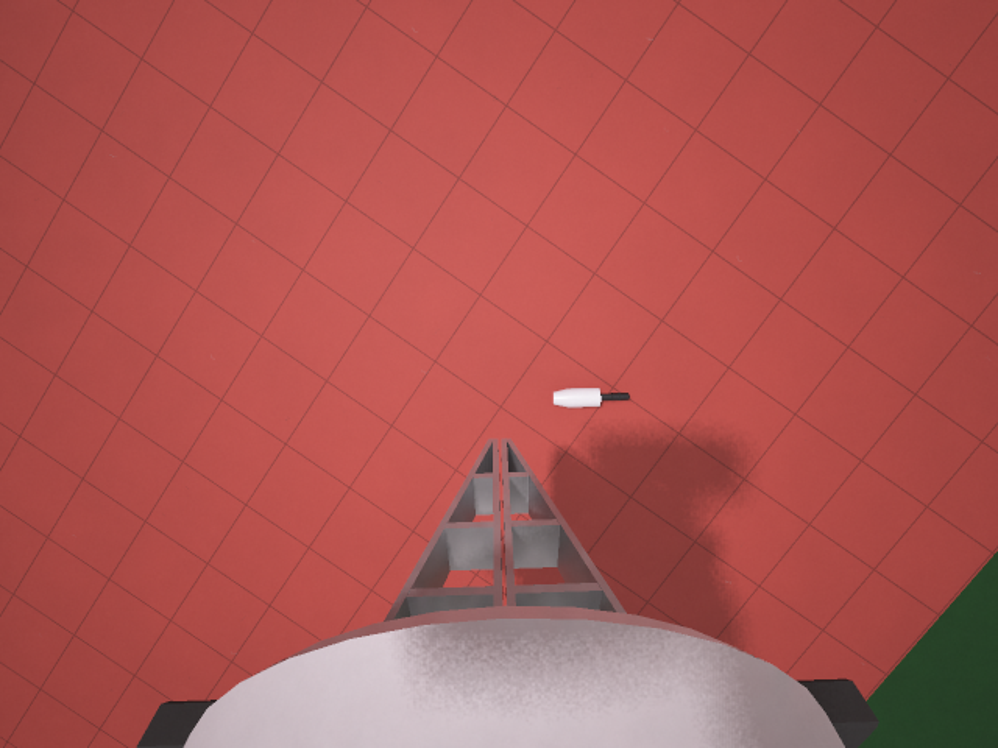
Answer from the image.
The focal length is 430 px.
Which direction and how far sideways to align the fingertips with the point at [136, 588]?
19.0 centimeters to the left
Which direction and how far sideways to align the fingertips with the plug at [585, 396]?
4.1 centimeters to the right
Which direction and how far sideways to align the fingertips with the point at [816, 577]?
15.5 centimeters to the right
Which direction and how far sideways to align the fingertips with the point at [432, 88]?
2.8 centimeters to the left
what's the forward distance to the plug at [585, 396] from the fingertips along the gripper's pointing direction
~7.1 centimeters
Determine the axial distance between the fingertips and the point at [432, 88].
~14.4 centimeters
